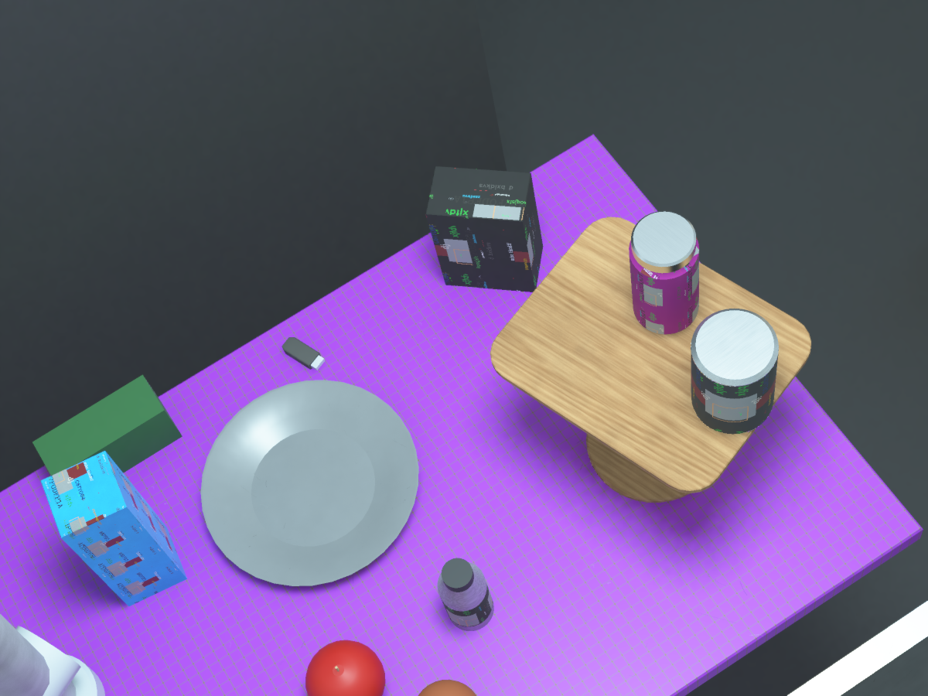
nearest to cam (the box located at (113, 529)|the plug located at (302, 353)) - the box
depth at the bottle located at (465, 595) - 5.2 ft
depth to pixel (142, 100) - 6.2 ft
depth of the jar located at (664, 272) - 4.7 ft
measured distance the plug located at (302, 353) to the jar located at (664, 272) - 1.7 ft
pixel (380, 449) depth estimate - 5.8 ft
